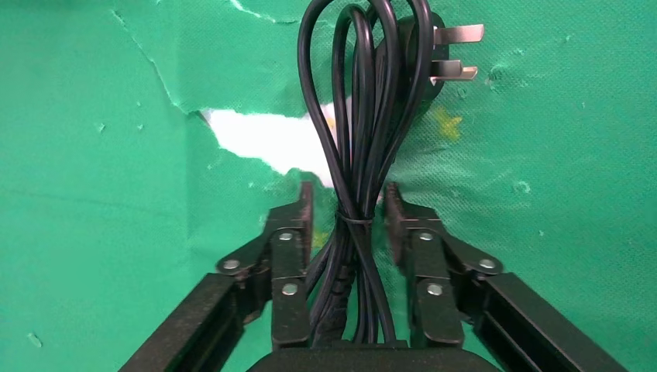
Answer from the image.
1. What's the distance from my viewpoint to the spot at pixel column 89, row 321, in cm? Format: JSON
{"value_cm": 25}
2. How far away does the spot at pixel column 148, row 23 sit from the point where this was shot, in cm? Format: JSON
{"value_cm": 20}
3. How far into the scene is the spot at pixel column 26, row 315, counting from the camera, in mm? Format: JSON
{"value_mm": 273}
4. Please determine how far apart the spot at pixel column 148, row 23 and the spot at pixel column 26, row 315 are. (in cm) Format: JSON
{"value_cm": 26}
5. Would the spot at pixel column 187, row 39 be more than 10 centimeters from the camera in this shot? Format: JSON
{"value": true}
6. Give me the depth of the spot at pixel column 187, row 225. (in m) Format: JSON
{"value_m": 0.22}
